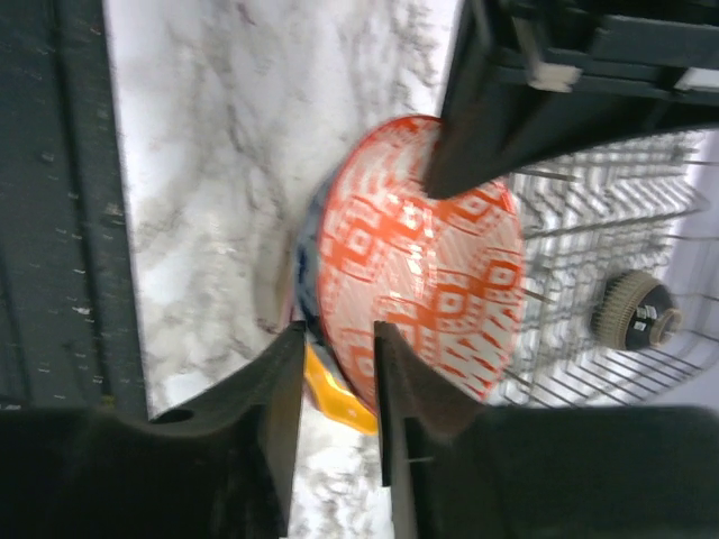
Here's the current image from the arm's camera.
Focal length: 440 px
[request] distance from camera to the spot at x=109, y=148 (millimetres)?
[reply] I'd say 264 millimetres.
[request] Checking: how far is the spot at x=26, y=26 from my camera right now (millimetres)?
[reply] About 225 millimetres.
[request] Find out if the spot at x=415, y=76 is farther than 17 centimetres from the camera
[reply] yes
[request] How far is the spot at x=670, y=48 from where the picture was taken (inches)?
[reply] The camera is 4.1 inches from the spot at x=670, y=48.
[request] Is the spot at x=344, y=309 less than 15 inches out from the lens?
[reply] yes
